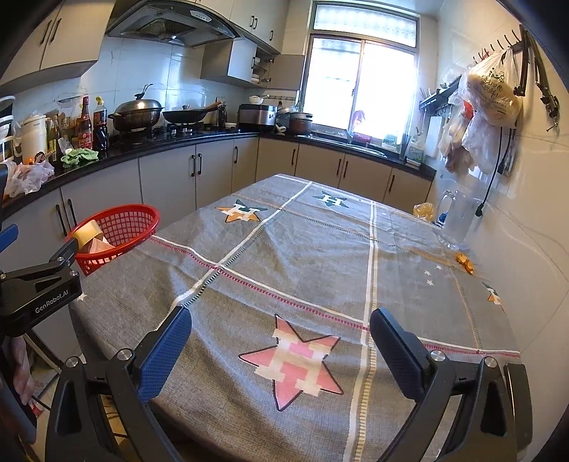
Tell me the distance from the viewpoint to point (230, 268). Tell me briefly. In camera coordinates, point (230, 268) has a depth of 0.290 m.
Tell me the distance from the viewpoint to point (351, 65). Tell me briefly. In camera coordinates, point (351, 65) has a depth of 1.542 m.
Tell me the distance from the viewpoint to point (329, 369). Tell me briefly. In camera coordinates, point (329, 369) has a depth of 0.182 m.
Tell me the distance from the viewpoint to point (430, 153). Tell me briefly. In camera coordinates, point (430, 153) has a depth of 1.337 m.
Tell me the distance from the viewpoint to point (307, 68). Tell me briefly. In camera coordinates, point (307, 68) has a depth of 1.689 m.
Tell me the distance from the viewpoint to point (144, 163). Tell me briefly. In camera coordinates, point (144, 163) has a depth of 0.793 m.
